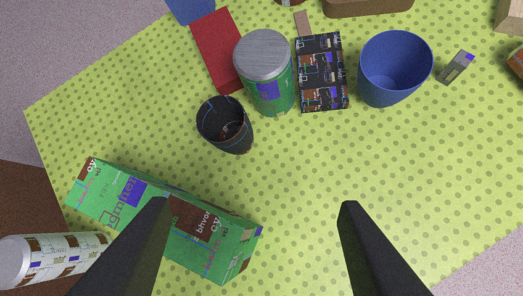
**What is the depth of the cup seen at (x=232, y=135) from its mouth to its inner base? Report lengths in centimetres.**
9.0

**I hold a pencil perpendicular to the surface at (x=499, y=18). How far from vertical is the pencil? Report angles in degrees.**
90

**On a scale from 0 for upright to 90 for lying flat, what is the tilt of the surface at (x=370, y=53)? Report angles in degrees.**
8

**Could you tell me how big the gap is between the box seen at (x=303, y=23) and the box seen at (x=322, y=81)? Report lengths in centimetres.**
0.4

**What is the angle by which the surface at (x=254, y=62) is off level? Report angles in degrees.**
0

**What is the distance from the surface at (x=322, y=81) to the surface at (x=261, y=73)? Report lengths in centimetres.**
12.6

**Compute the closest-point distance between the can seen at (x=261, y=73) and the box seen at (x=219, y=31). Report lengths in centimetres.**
0.5

